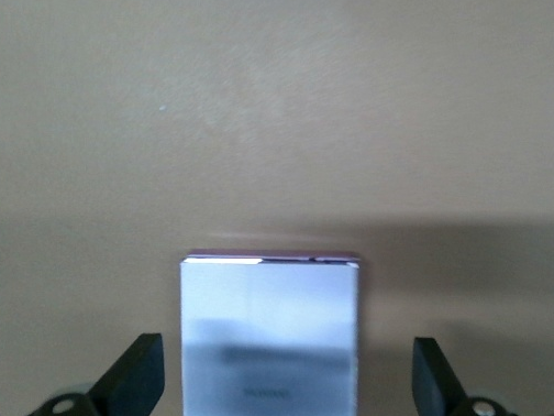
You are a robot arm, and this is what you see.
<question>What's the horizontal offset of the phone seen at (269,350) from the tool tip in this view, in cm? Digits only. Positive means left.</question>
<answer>+1.1</answer>
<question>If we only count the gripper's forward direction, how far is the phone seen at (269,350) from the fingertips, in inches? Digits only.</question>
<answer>0.7</answer>
